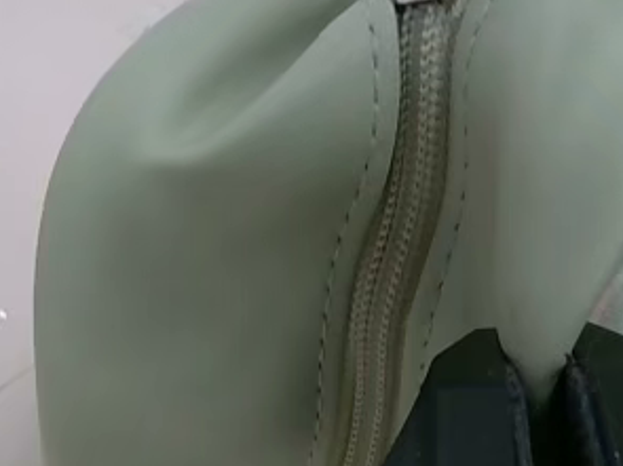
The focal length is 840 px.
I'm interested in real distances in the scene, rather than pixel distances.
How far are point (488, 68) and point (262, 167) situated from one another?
3.0cm

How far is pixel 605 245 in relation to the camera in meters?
0.08

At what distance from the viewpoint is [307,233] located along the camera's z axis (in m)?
0.11

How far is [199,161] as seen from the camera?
10.8 cm

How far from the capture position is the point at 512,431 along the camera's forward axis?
0.07 m

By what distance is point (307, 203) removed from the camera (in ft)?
0.35

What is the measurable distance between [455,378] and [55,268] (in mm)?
67

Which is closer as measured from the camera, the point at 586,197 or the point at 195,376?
the point at 586,197

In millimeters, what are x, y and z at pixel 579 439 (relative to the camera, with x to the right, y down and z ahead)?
(23, 18, 69)

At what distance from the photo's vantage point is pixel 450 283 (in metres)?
0.10

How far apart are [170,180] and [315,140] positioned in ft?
0.07

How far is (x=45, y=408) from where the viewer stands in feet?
0.43

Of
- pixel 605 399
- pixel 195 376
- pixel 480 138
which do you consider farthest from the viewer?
pixel 195 376

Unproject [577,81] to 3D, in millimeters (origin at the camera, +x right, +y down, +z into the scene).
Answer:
(28, -16, 88)

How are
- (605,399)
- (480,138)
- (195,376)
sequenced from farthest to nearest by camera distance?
(195,376), (480,138), (605,399)

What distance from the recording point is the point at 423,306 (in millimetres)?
107

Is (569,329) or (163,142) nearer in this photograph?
(569,329)

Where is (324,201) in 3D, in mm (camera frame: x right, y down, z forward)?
(2, -4, 107)

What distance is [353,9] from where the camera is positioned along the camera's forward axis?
4.20 inches

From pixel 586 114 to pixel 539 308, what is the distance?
0.02m

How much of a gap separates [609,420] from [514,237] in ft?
0.09

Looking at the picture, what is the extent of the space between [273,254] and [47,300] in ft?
0.12

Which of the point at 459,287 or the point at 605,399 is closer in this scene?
the point at 605,399
